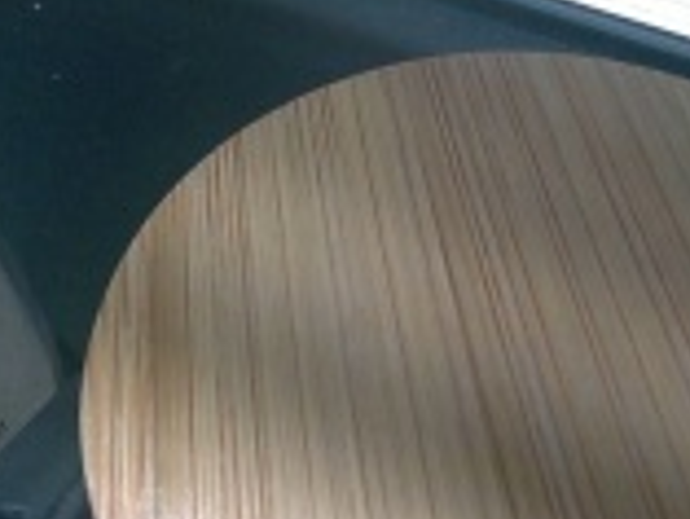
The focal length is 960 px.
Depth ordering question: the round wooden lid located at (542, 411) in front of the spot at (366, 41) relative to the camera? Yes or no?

yes

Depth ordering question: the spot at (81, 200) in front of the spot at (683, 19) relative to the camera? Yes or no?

yes

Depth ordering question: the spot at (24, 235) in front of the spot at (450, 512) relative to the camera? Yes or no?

no

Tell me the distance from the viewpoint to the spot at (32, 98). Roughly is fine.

I'd say 217 mm.

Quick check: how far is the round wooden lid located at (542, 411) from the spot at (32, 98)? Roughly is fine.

Roughly 185 mm in a straight line.

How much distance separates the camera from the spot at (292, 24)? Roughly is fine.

I'd say 228 mm.

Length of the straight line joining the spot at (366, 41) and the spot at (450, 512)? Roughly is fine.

~182 mm

